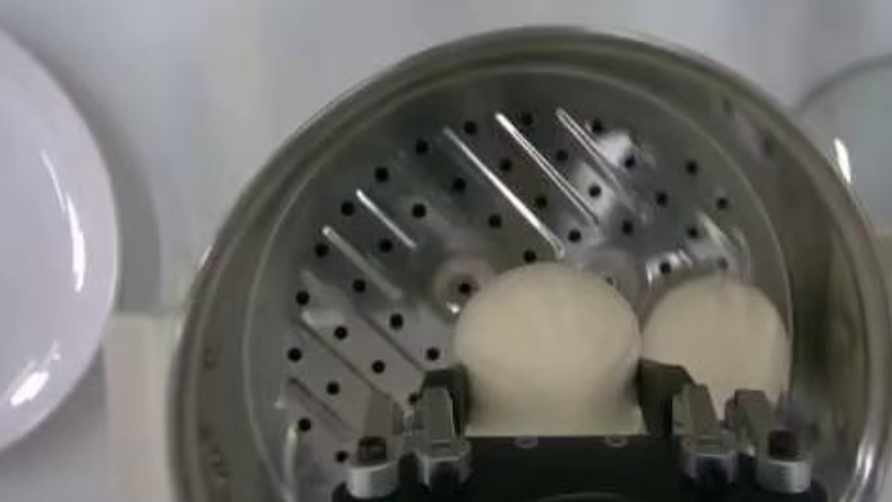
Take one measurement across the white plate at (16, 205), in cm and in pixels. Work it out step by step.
Real size: about 24.8 cm
Opposite edges: (17, 46), (17, 440)
Apparent size = 440 - 46 = 394 px
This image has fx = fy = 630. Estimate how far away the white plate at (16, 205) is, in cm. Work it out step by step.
Distance from the camera = focal length * real size / apparent size = 630 * 24.8 / 394 = 39.7 cm
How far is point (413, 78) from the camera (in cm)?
22.8
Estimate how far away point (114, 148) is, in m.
0.410
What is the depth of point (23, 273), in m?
0.400
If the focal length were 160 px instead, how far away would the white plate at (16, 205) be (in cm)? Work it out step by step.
Distance from the camera = focal length * real size / apparent size = 160 * 24.8 / 394 = 10.1 cm
